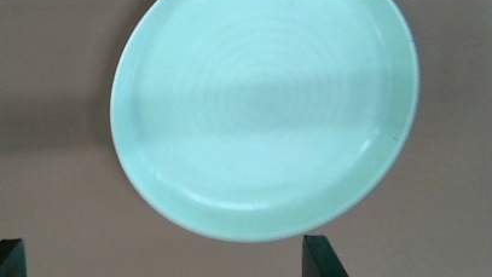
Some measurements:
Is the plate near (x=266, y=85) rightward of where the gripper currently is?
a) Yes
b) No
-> a) Yes
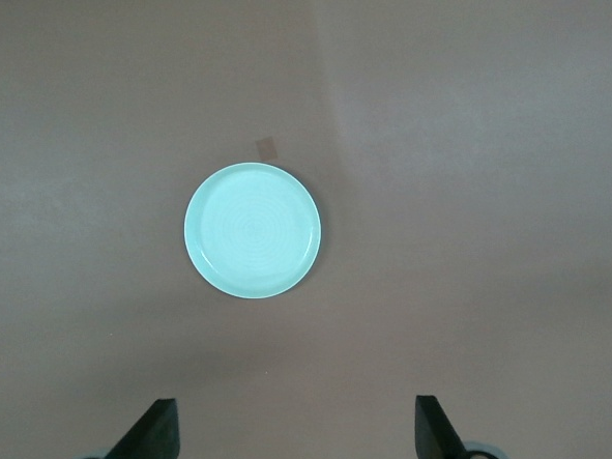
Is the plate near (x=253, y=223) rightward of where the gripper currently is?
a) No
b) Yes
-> a) No
